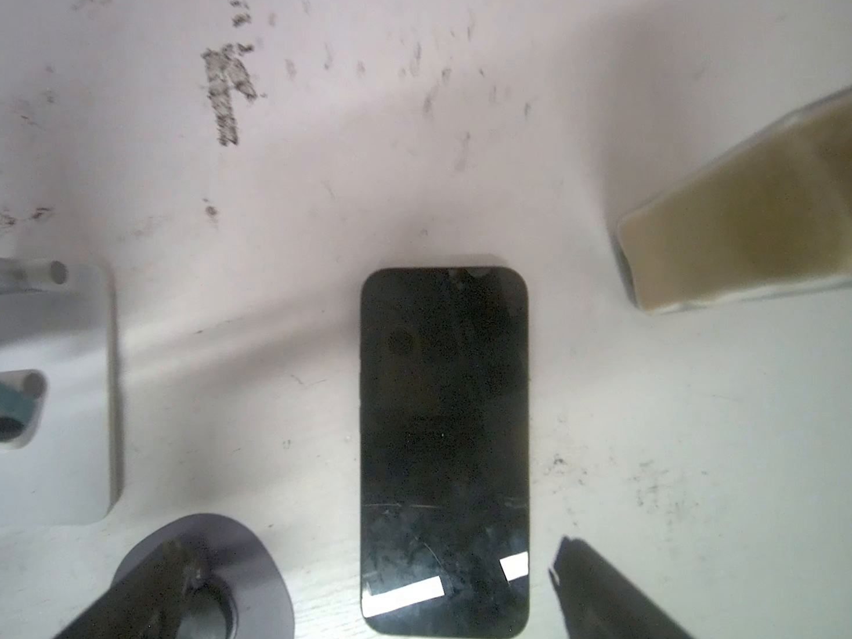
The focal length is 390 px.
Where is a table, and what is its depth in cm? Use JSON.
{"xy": [723, 446], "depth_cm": 16.8}
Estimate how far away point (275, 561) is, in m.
0.18
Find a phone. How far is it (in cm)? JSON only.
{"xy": [443, 453], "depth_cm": 16.8}
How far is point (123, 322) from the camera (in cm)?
18.5
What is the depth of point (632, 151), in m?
0.17
